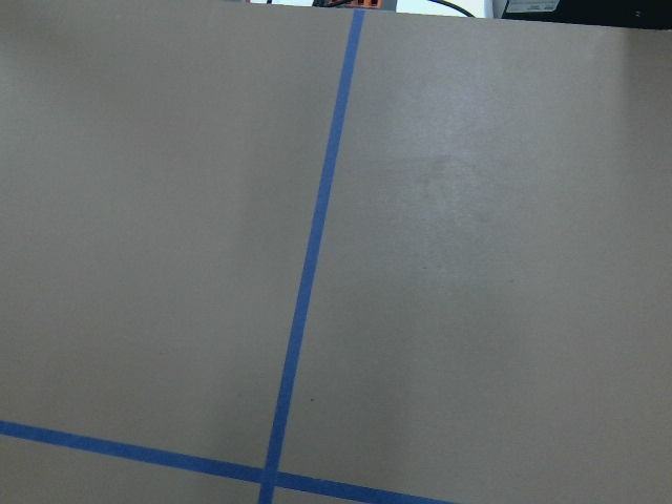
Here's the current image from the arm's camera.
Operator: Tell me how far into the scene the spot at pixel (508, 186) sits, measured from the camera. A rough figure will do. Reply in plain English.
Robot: Looking through the camera, the spot at pixel (508, 186) is about 15 in away.
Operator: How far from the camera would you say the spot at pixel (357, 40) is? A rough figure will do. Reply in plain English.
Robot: The spot at pixel (357, 40) appears at a camera distance of 17 in.
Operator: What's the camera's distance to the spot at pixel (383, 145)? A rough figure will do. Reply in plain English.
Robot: The spot at pixel (383, 145) appears at a camera distance of 16 in.
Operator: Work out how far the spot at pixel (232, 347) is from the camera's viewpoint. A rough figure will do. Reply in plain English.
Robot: From where the picture was taken, the spot at pixel (232, 347) is about 15 in away.
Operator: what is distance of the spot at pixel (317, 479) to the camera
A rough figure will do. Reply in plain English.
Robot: The spot at pixel (317, 479) lies at roughly 14 in from the camera.
